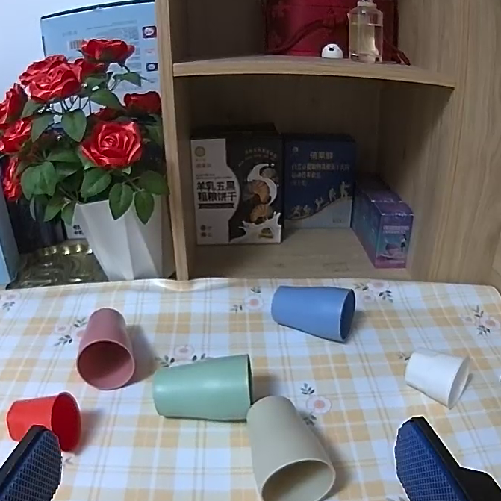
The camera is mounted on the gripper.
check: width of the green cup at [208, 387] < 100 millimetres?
yes
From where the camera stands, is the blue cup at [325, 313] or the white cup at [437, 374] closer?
the white cup
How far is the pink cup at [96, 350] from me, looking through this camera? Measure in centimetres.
56.9 centimetres
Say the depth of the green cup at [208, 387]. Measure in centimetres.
47.8 centimetres
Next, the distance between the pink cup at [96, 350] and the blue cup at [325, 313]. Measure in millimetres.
297 millimetres
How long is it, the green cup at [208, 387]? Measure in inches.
4.2 inches
